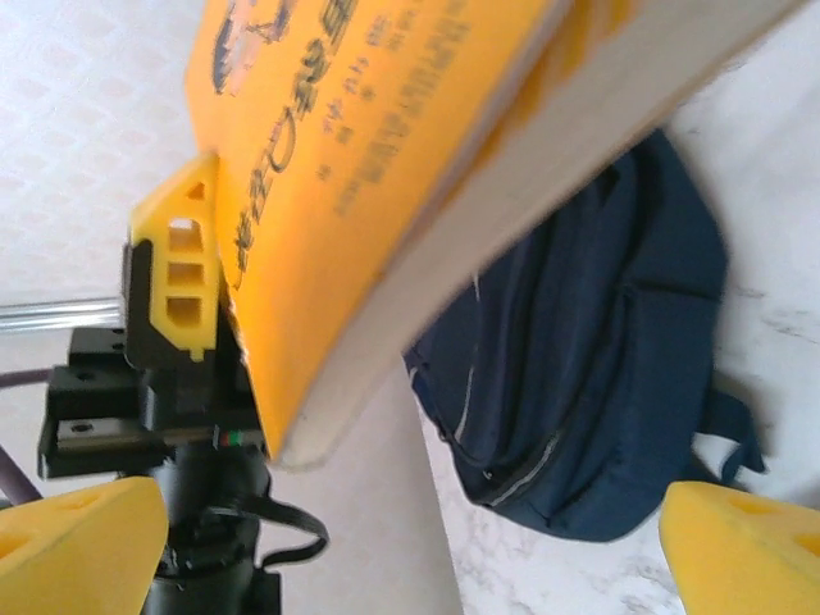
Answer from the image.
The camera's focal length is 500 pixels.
Q: Find the left/right offset of the backpack at x=577, y=372 relative to the tips of the gripper. No need to be exact.
A: 80 mm to the right.
Q: Estimate the camera's range to the backpack at x=577, y=372. No need to be exact.
A: 247 mm.
